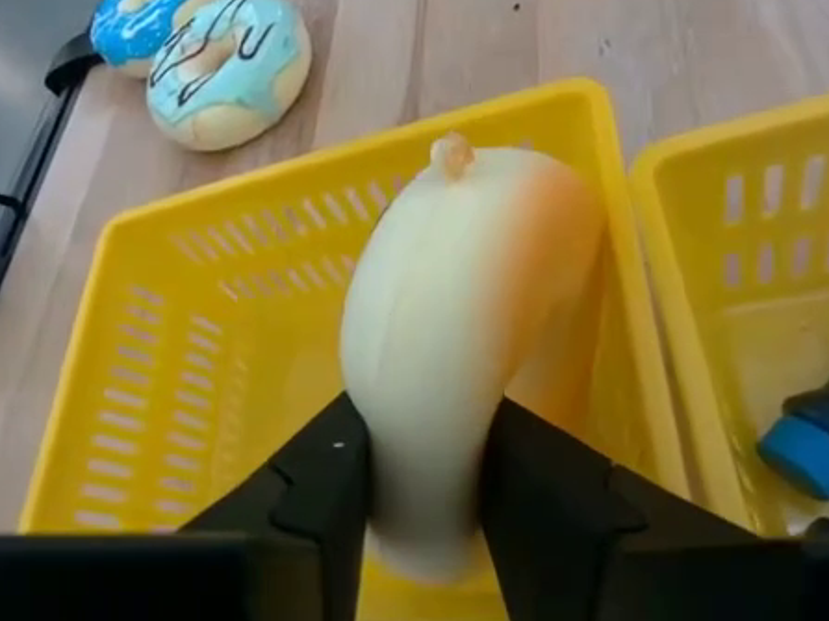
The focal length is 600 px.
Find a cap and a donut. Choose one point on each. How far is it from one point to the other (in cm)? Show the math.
Cap: at (803, 453), depth ≈ 11.7 cm
Donut: at (234, 58), depth ≈ 25.5 cm
Difference across the image ≈ 19.6 cm
Depth difference = 25.5 − 11.7 = 13.8 cm
Total distance = √(difference across the image² + depth difference²) = √(19.6² + 13.8²) = 24.0 cm
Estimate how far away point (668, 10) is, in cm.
20.3
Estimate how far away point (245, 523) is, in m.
0.061
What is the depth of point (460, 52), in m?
0.238
